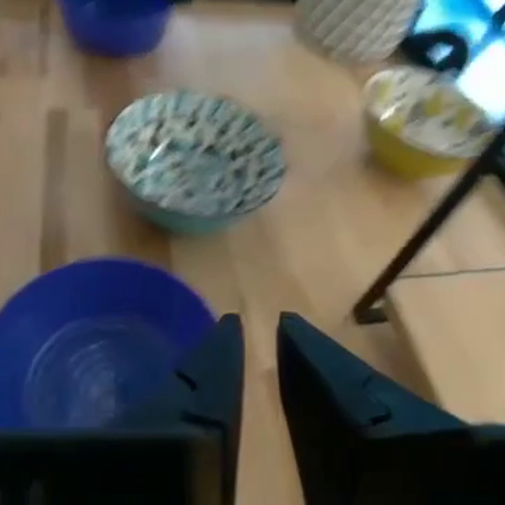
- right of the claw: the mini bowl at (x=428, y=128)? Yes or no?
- Yes.
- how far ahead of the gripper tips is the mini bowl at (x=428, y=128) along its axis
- About 353 millimetres along the axis.
